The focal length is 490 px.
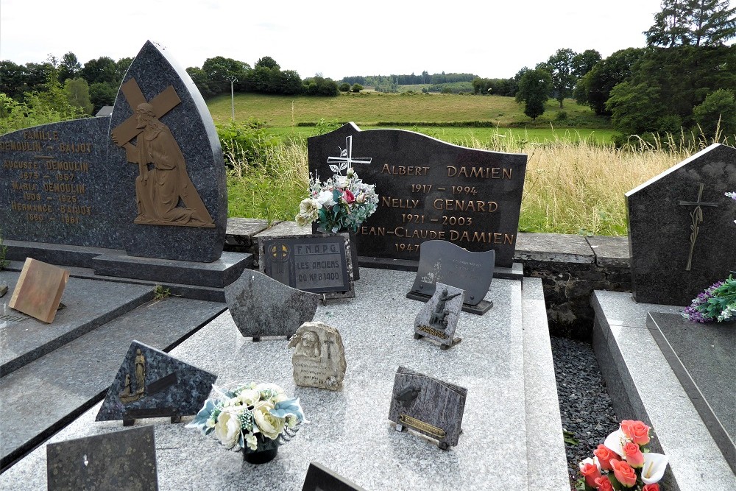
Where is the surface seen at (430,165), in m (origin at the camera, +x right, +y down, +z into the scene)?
(0.56, -0.71, 4.40)

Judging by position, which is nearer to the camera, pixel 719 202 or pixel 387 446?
pixel 387 446

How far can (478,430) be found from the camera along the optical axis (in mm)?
2271

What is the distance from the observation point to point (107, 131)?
185 inches

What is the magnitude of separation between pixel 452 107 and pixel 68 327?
895 inches

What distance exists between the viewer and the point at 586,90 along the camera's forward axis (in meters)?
18.3

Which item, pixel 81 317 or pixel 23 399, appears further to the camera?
pixel 81 317

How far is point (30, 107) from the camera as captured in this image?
1327 centimetres

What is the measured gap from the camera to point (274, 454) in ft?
6.72

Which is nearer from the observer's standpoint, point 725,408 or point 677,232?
point 725,408

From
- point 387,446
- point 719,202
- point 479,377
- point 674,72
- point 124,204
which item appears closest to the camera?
point 387,446

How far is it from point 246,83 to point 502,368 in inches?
959

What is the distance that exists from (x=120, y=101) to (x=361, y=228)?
2.45 meters

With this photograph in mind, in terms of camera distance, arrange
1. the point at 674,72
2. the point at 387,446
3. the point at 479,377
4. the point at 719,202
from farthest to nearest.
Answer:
1. the point at 674,72
2. the point at 719,202
3. the point at 479,377
4. the point at 387,446

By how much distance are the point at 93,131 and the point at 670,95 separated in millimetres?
15867

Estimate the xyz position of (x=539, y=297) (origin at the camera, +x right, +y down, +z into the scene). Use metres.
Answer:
(1.43, 0.43, 4.10)

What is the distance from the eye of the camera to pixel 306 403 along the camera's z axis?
2.47m

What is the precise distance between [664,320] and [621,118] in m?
14.7

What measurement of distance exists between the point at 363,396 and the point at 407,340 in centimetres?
71

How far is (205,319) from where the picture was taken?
3.86 meters

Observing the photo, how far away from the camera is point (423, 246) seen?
387cm

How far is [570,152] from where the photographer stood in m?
7.24

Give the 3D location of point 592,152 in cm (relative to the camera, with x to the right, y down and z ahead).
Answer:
(316, -132, 695)
